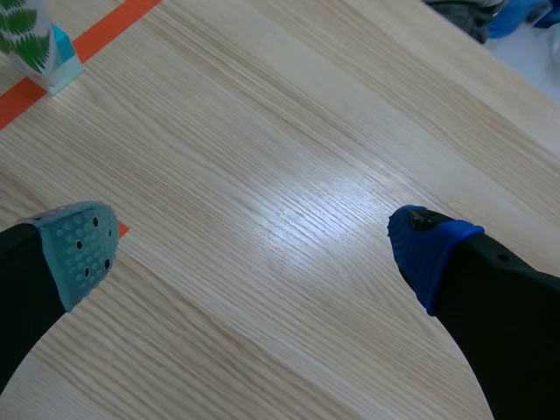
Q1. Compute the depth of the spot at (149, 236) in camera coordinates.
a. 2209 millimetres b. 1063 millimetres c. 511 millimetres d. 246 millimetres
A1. d.

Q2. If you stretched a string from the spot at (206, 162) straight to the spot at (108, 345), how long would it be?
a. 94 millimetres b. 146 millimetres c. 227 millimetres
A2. b.

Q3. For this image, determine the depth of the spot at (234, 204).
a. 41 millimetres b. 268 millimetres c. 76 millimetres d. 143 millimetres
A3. b.

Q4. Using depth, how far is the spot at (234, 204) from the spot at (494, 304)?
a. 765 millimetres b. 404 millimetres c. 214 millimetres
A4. c.

